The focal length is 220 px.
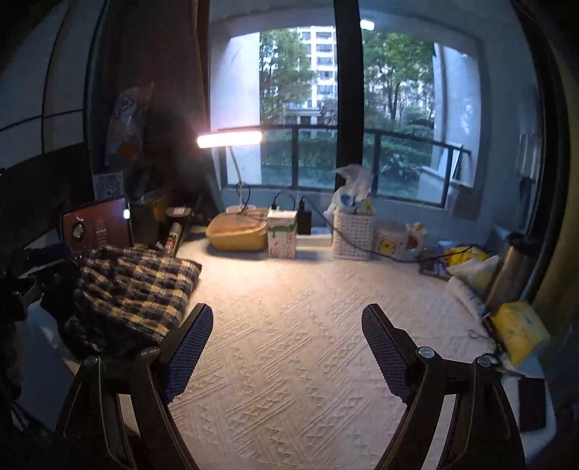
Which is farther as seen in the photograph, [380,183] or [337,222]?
[380,183]

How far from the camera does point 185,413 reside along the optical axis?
20.1 centimetres

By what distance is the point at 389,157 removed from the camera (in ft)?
6.11

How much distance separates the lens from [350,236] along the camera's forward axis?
0.51 meters

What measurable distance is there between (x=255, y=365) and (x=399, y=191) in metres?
2.21

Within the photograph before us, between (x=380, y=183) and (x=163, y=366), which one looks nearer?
(x=163, y=366)

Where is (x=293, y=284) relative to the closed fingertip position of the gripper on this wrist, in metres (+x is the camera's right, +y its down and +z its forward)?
(0.013, 0.040, 0.323)

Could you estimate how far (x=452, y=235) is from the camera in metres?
1.77

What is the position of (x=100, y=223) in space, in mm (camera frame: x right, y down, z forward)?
(-519, -65, 454)

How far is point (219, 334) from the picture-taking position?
1.080 ft

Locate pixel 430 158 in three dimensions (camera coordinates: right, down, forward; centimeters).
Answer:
(146.2, -90.3, 179.1)

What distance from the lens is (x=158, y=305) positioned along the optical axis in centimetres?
32.0

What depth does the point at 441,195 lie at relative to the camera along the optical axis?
180.9 centimetres

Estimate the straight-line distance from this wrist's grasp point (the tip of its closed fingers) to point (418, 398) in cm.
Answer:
9.1

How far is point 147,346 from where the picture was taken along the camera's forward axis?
0.26m

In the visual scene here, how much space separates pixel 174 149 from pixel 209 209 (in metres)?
0.22

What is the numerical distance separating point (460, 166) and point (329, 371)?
8.144ft

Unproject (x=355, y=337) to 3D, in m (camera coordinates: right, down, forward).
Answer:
(0.109, 0.143, 0.322)

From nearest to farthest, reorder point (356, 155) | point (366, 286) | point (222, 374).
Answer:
point (222, 374) < point (366, 286) < point (356, 155)

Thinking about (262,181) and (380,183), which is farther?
(262,181)

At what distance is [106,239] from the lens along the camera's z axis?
46.7cm

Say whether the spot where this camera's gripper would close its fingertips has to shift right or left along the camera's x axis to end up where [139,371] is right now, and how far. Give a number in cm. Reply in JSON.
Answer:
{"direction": "left", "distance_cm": 5.3}

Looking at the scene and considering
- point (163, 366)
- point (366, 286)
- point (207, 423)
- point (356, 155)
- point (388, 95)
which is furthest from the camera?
point (388, 95)

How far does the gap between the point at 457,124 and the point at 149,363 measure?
2.86m

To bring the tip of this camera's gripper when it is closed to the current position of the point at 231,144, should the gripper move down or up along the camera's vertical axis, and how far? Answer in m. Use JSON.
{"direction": "up", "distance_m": 0.275}

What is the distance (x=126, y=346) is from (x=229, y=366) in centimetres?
16.8

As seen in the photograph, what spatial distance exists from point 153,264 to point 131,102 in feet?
1.97
